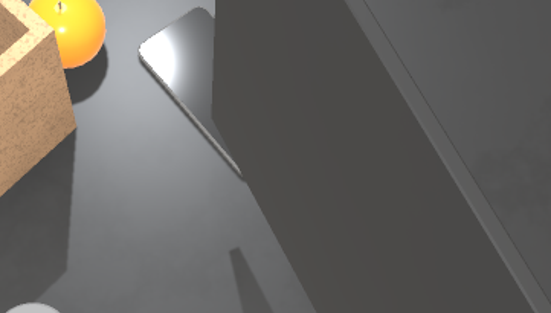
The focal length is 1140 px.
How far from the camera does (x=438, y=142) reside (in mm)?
484

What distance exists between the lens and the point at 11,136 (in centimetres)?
88.3

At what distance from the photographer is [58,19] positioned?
3.091 feet

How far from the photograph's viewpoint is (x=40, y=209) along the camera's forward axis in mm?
943

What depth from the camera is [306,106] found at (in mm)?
631
